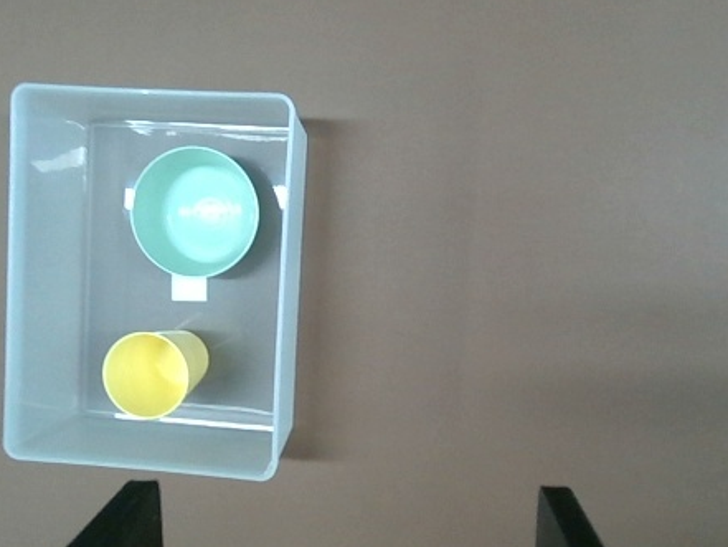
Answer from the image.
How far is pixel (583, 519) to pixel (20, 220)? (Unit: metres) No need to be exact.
0.56 m

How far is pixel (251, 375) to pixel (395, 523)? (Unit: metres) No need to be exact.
0.20 m

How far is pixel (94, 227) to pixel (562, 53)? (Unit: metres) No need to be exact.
0.48 m

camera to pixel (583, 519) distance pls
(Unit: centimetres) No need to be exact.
13 cm

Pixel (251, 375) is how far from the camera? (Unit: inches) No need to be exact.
25 in

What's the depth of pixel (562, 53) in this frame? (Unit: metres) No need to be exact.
0.59 m

